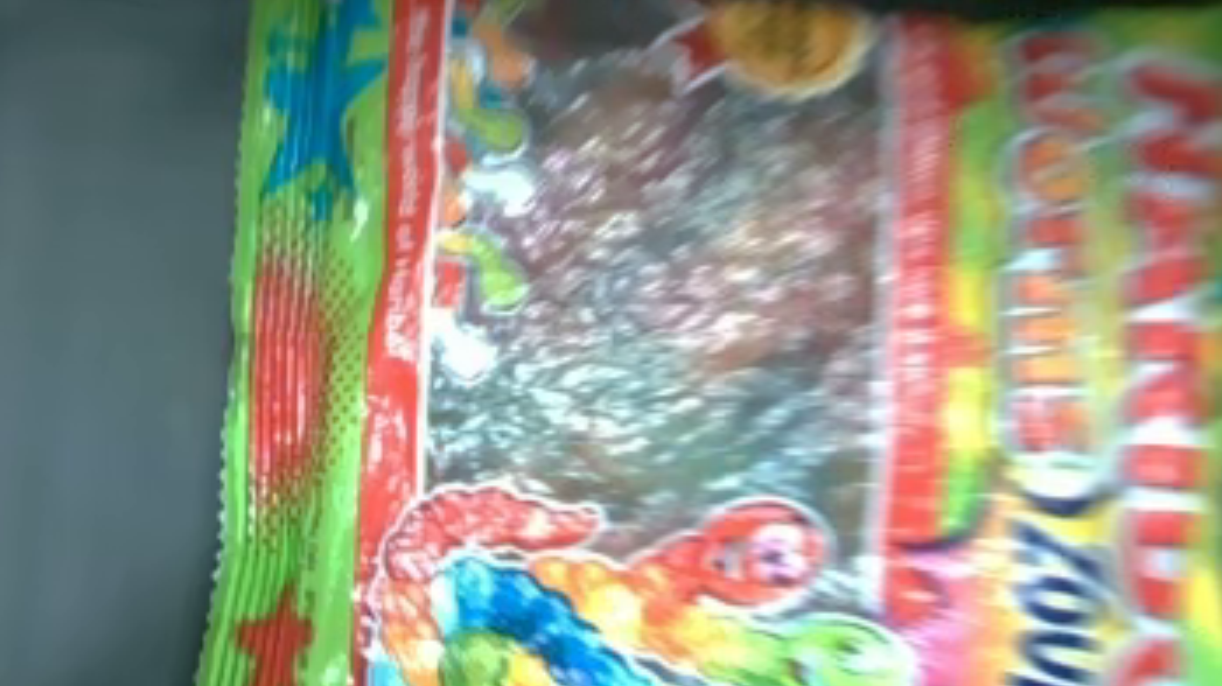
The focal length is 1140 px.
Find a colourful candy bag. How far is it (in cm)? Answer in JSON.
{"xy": [768, 295], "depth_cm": 16.6}
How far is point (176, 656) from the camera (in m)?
0.189
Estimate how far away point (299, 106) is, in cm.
17.4
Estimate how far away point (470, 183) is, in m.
0.167
